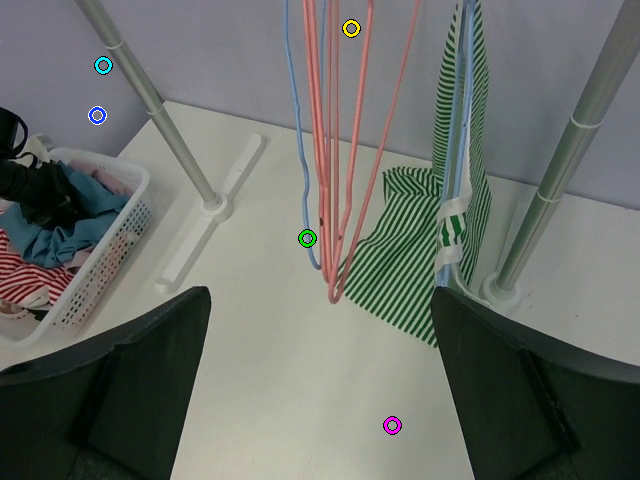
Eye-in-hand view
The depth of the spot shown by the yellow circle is 22.6 inches.
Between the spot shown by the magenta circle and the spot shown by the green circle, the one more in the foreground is the spot shown by the magenta circle.
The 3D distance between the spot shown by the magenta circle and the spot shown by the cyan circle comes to 35.2 inches.
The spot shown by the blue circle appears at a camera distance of 33.5 inches.
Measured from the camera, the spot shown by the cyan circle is 32.5 inches away.
